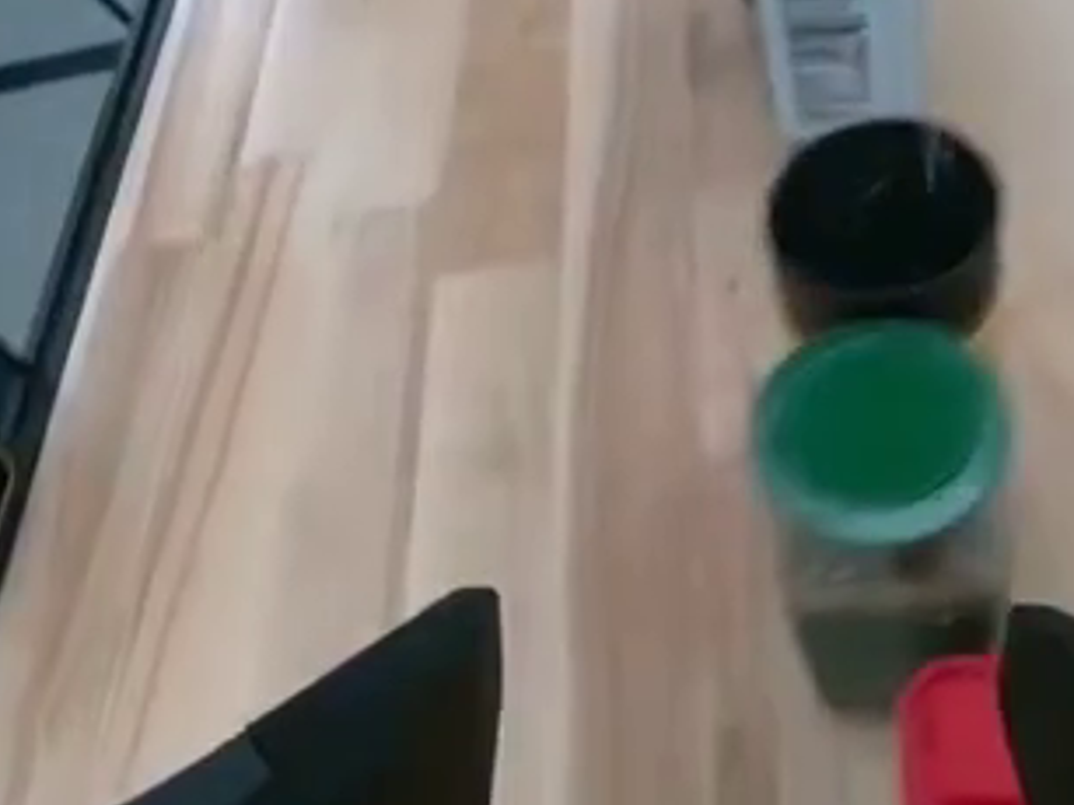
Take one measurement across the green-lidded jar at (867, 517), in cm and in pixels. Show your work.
Actual size ~ 3.7 cm
Opposite edges: (782, 536), (1001, 489)
Apparent size = sqrt((1001 - 782)**2 + (536 - 489)**2) = 224 px
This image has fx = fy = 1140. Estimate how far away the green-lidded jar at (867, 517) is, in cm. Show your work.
Depth = focal length * actual size / apparent size = 1140 * 3.7 / 224 = 18.8 cm
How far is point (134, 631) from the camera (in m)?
0.34
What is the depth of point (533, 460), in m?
0.34
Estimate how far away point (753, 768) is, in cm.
27.7
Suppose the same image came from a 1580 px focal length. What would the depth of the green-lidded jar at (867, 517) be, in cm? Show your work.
Depth = focal length * actual size / apparent size = 1580 * 3.7 / 224 = 26.1 cm
